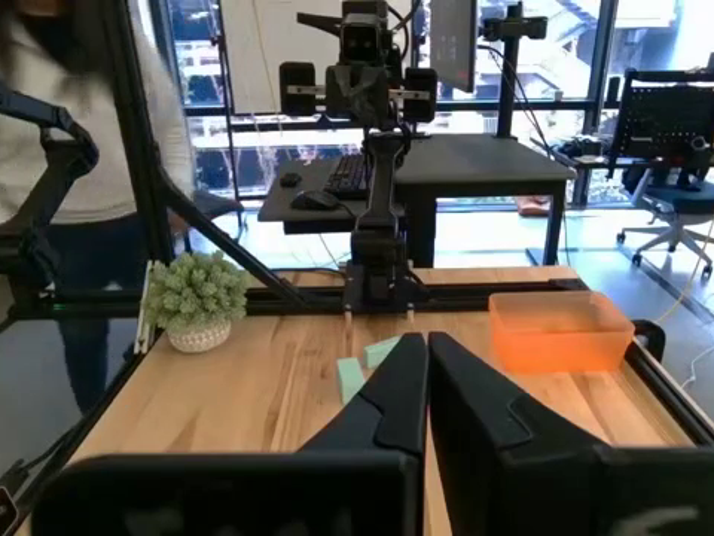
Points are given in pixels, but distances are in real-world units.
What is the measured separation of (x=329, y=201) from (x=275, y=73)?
1929 mm

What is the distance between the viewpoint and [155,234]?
792mm

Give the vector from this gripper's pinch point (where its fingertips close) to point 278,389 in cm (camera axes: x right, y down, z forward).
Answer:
(-12.3, 14.8, 56.0)

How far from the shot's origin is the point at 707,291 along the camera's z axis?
266.6 centimetres

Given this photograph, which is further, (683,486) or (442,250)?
(442,250)

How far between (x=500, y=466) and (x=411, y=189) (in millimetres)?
1130

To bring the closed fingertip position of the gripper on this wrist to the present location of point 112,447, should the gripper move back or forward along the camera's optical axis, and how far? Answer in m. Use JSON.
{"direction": "forward", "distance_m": 0.470}

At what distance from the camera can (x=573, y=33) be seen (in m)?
3.266

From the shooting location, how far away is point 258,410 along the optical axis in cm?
63.1

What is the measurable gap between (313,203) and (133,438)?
2.375 ft

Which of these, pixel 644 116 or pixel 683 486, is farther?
pixel 644 116

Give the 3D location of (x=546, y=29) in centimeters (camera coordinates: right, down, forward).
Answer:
(53.4, -67.2, 132.3)

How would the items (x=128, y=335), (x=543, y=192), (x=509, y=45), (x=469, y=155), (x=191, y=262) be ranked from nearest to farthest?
(x=191, y=262), (x=128, y=335), (x=543, y=192), (x=469, y=155), (x=509, y=45)

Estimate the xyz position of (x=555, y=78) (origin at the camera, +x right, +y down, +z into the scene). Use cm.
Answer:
(143.4, -136.8, 339.1)

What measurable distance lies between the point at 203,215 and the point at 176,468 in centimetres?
80.5

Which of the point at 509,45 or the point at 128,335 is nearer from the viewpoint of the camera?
the point at 128,335

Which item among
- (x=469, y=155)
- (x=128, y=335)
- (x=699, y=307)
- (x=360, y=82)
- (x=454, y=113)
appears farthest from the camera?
(x=454, y=113)

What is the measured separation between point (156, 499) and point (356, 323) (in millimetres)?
785

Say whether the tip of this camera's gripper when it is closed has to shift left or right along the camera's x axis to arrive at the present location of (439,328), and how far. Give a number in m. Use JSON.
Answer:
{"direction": "right", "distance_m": 0.122}

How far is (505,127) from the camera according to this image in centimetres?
164.9

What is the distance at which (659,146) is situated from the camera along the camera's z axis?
2166 millimetres

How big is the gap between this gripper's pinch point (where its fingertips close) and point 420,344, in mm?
13

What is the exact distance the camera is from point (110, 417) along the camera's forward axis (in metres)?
0.627

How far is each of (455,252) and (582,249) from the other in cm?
99.8

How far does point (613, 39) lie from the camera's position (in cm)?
327.0

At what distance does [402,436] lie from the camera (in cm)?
6.1

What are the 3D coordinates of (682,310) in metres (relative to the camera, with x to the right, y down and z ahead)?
(1.751, 0.228, 2.485)
